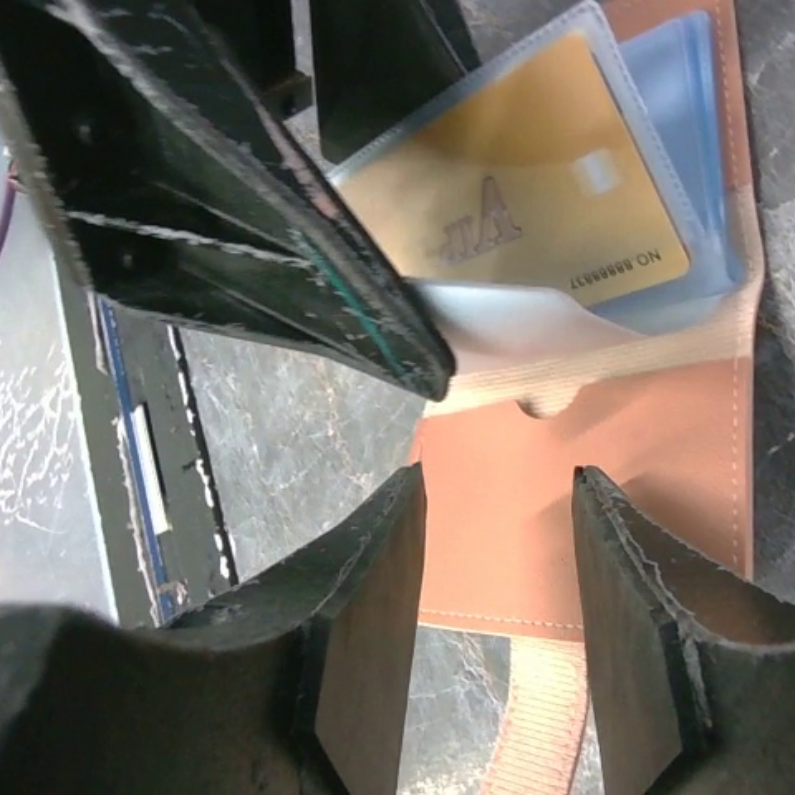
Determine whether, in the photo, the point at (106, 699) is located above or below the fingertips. Below.
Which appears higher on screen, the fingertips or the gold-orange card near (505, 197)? The gold-orange card near (505, 197).
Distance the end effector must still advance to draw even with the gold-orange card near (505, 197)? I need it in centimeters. Approximately 5.9 centimeters.
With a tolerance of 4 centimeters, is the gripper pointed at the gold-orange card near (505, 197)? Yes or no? Yes.
